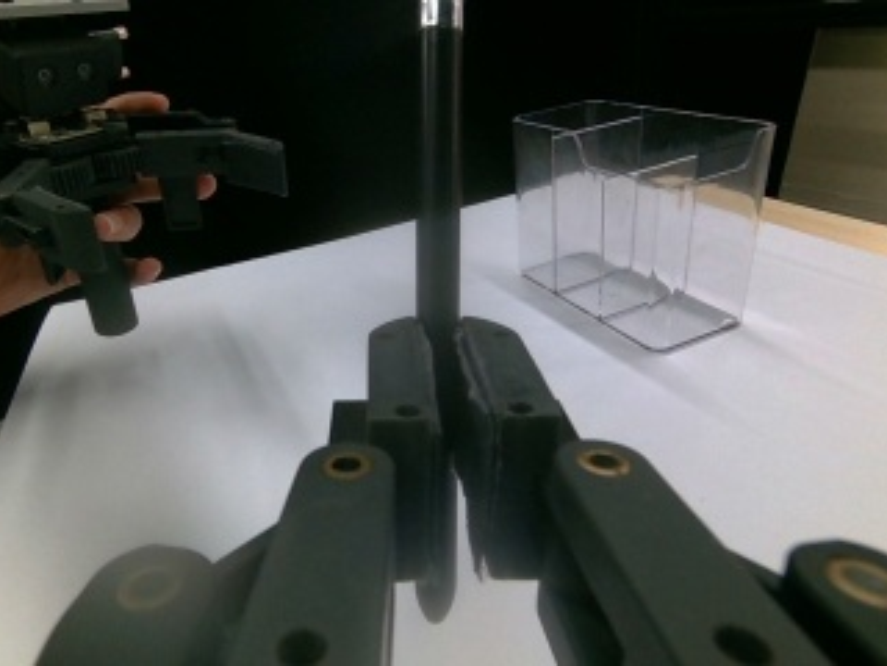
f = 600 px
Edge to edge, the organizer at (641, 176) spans 12.6 cm.
